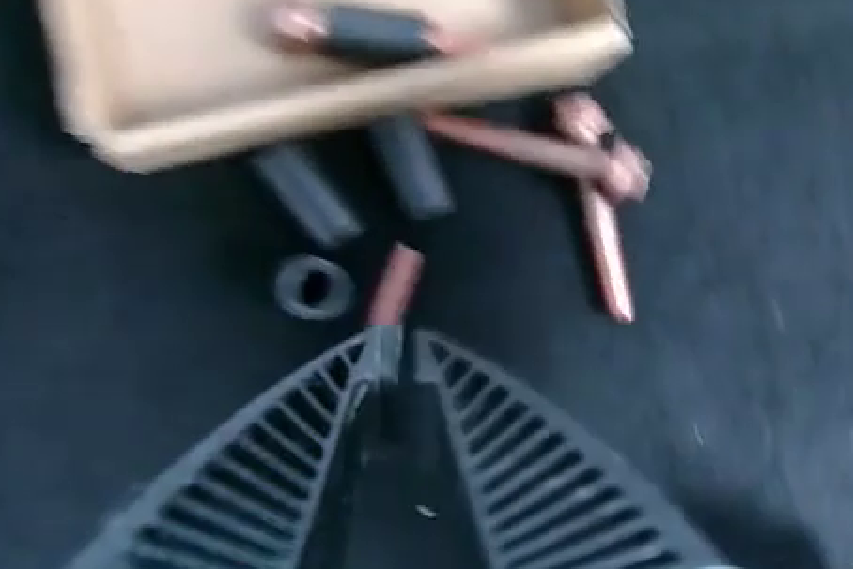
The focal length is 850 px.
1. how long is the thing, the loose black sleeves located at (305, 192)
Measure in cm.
approximately 4 centimetres
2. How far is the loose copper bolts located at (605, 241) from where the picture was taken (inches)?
approximately 11 inches
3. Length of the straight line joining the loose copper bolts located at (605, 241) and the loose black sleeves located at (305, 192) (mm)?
approximately 100 millimetres
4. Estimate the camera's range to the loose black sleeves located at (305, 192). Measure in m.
approximately 0.26 metres
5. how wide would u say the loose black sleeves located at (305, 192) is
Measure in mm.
approximately 16 millimetres
